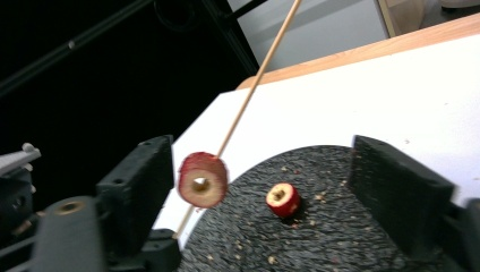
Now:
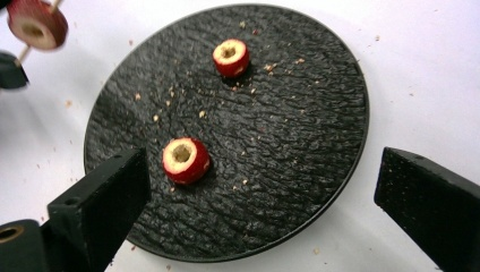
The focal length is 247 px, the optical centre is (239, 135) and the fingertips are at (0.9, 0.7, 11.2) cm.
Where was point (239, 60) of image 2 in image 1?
[290, 199]
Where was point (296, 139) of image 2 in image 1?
[375, 262]
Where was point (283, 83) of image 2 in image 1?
[338, 207]
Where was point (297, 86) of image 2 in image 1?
[352, 206]
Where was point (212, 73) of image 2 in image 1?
[270, 217]
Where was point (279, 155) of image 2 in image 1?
out of view
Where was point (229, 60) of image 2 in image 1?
[281, 201]
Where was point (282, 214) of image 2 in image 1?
out of view
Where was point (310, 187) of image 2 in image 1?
out of view
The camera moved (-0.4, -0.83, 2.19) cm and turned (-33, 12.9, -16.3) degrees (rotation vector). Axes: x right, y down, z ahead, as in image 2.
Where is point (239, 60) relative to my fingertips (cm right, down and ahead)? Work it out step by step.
Same point in image 1: (290, 199)
Lens distortion: small
Without the rotation = (290, 199) rotated by (33, -12.9, 16.3) degrees = (234, 58)
Parallax in x = 234 - 239 = -5 px, too small to triangulate
Depth by eye ≈ 18.6 cm
Right of the camera = (x - centre x) × depth / focal length = (239 - 239) × 18.6 / 247 = 0.0 cm
Down from the camera = (y - centre y) × depth / focal length = (60 - 135) × 18.6 / 247 = -5.6 cm
Offset = (right, down, depth) - fingertips = (0.0, -5.6, 18.6) - (0.9, 0.7, 11.2) = (-0.9, -6.3, 7.4) cm
Is that point where the fingertips would close? no
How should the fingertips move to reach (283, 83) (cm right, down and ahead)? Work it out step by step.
Same point in image 1: (338, 207)
Lens distortion: small
Without the rotation = (338, 207) rotated by (33, -12.9, 16.3) degrees = (274, 78)
Parallax in x = 274 - 283 = -9 px, too small to triangulate
Depth by eye ≈ 18.6 cm
Right of the camera = (x - centre x) × depth / focal length = (283 - 239) × 18.6 / 247 = 3.3 cm
Down from the camera = (y - centre y) × depth / focal length = (83 - 135) × 18.6 / 247 = -3.9 cm
Offset = (right, down, depth) - fingertips = (3.3, -3.9, 18.6) - (0.9, 0.7, 11.2) = (2.4, -4.6, 7.4) cm
Is that point where the fingertips would close? no
